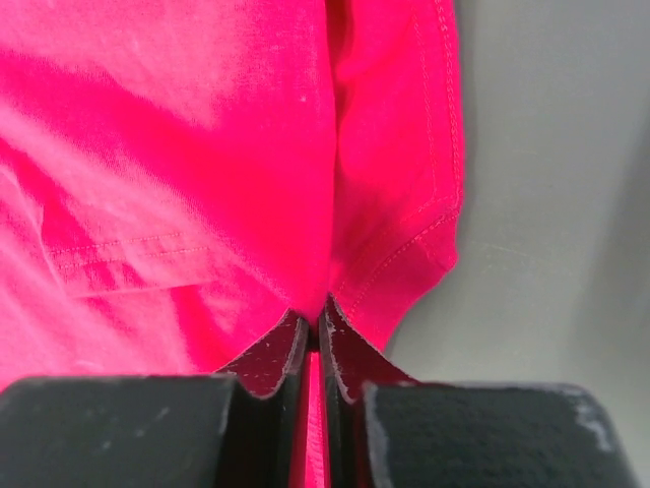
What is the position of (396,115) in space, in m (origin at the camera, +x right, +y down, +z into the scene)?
(0.023, -0.043, 0.129)

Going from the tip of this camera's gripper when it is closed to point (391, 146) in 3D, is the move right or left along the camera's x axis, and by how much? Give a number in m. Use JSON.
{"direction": "right", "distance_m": 0.026}

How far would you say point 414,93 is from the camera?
0.414 ft

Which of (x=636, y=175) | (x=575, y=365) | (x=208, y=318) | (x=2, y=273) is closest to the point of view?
(x=636, y=175)

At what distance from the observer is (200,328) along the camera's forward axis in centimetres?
17.9

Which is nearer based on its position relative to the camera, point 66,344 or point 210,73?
point 210,73

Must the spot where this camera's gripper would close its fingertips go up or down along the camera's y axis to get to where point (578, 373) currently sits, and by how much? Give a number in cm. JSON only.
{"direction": "down", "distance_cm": 2.6}

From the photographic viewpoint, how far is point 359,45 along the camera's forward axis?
124mm

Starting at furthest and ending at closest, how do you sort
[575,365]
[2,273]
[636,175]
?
[2,273]
[575,365]
[636,175]

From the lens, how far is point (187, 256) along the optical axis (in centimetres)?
16.4

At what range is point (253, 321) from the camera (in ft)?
0.553

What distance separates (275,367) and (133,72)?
0.129 meters

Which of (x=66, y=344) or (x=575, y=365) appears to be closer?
(x=575, y=365)

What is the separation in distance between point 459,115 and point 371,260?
58 mm

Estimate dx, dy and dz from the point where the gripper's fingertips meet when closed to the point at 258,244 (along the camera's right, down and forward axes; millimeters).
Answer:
(-21, -21, 1)

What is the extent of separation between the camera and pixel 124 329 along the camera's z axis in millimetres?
192

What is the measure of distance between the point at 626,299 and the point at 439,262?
6.3 centimetres

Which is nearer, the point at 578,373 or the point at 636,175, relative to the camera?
the point at 636,175

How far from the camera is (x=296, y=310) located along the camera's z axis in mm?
122

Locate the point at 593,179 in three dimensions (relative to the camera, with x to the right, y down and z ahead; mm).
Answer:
(86, -22, 126)

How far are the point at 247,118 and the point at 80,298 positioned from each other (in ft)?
0.407

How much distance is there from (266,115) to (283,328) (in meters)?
0.076

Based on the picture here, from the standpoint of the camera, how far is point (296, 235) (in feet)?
0.483

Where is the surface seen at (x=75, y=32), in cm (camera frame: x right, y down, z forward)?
(-9.3, -8.0, 14.7)

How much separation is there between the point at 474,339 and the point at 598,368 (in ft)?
0.144

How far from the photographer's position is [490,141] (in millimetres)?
131

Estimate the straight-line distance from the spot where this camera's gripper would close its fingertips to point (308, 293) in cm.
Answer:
1.3
